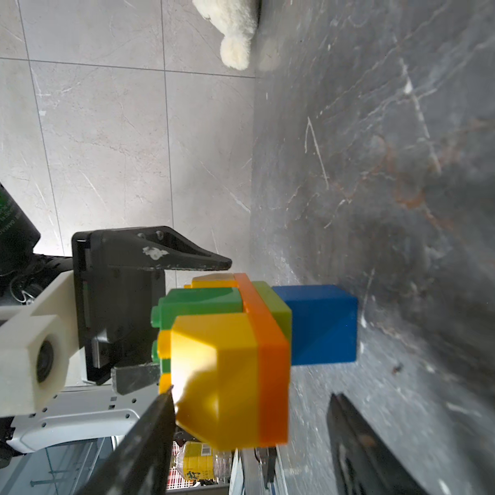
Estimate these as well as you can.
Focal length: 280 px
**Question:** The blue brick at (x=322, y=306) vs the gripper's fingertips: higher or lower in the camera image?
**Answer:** In the camera image, the blue brick at (x=322, y=306) appears higher than the gripper's fingertips.

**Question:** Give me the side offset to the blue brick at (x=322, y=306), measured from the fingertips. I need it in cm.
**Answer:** Approximately 3.4cm to the right.

